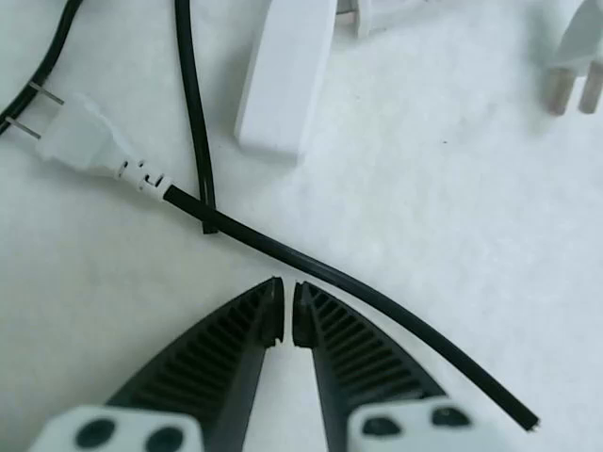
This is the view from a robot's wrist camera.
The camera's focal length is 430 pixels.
[INFO] distance camera to the white two-prong plug near (x=86, y=141): 13.9 cm
[INFO] which farther point (x=161, y=393) vs point (x=214, y=237): point (x=214, y=237)
[INFO] real distance the white two-prong plug near (x=86, y=141) to point (x=558, y=107): 16.4 cm
[INFO] depth to point (x=558, y=107): 15.6 cm
[INFO] point (x=598, y=123) distance from viewpoint: 15.6 cm
[INFO] true distance point (x=214, y=237) to point (x=540, y=356): 12.0 cm
[INFO] point (x=450, y=225) / point (x=161, y=393) distance: 11.0 cm
